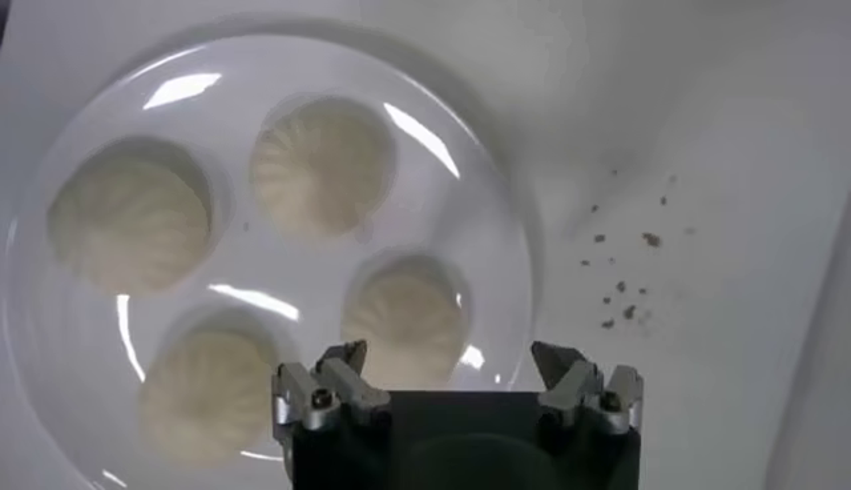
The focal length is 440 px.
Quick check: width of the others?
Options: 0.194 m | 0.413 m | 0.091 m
0.091 m
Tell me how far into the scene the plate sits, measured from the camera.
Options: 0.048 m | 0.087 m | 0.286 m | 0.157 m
0.286 m
